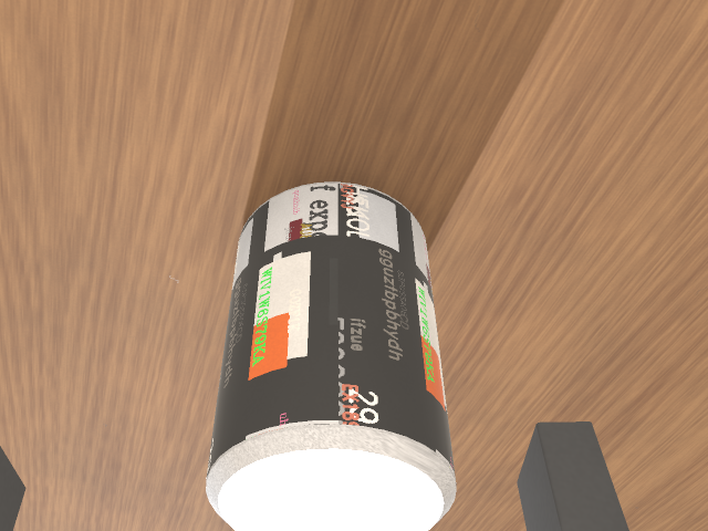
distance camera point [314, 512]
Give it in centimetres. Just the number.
21.9

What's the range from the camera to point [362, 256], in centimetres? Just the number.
24.1

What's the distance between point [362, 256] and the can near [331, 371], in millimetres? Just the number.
48

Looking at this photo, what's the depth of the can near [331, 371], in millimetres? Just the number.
207

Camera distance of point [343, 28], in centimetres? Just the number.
22.9

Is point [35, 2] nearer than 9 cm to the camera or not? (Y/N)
N.

